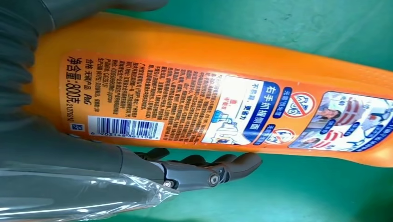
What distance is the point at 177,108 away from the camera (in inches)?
4.64

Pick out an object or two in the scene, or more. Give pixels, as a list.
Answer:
- orange bottle (208,69)

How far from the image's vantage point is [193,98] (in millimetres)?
119
